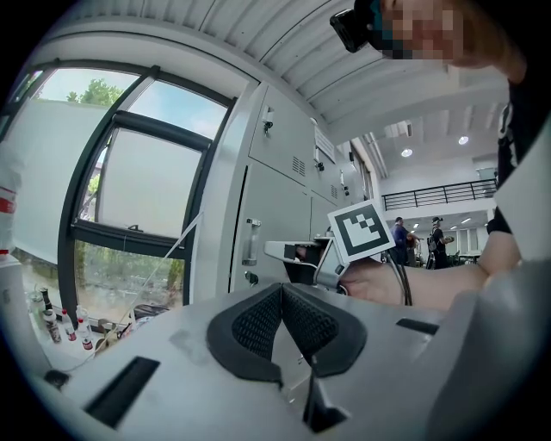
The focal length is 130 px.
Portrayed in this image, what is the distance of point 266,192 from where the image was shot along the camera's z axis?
361 millimetres

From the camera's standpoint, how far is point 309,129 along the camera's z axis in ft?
1.868

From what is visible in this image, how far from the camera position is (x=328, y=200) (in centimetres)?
60.0

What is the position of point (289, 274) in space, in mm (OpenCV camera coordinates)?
(22, 98, 223)

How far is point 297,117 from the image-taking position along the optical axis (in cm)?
51.4

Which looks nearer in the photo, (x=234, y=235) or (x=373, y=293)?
(x=373, y=293)

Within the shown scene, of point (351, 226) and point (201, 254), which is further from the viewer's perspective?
point (201, 254)

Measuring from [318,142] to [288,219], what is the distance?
0.490 metres

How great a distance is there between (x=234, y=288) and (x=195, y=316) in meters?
0.248

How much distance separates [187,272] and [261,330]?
2.994 feet

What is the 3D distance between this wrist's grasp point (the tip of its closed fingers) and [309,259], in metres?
0.073

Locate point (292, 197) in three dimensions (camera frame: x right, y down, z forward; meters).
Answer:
(0.050, -0.075, 0.430)

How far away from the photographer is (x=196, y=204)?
32.06 inches

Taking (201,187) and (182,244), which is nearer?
(182,244)

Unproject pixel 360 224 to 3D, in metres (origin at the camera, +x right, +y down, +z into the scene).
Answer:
(0.098, 0.005, 0.138)

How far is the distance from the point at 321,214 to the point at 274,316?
504 mm

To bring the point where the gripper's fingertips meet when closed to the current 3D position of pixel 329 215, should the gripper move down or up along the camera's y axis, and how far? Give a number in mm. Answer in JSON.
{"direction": "up", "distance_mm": 59}

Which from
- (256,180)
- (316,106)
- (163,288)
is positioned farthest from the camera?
(316,106)

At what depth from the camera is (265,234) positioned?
1.127 feet

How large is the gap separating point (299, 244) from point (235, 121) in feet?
2.280

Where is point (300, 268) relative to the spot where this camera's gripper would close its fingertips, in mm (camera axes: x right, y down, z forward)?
(31, 29, 103)

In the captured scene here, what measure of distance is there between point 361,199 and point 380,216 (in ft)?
3.543

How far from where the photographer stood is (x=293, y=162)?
1.499 ft

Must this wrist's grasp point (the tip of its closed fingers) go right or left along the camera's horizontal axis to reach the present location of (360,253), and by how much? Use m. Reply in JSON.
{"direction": "right", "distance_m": 0.083}

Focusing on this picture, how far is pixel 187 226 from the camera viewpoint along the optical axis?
31.01 inches

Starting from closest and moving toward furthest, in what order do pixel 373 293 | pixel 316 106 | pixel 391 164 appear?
pixel 373 293 < pixel 316 106 < pixel 391 164

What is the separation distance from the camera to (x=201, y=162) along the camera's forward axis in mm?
884
